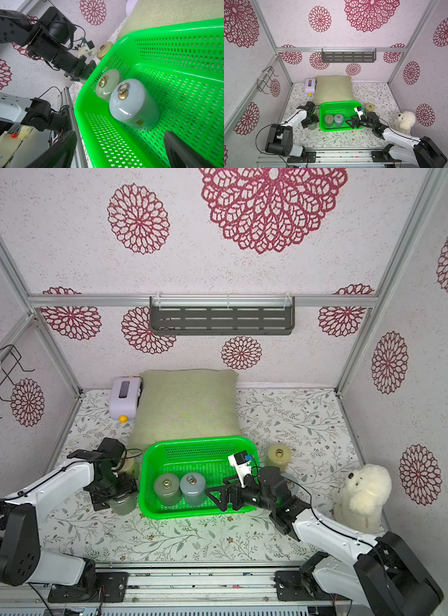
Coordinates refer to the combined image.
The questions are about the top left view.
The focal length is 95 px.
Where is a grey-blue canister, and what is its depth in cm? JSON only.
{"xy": [132, 103], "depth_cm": 16.1}
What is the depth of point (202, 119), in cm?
16.7
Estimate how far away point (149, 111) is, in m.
0.17
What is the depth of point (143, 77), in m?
0.29
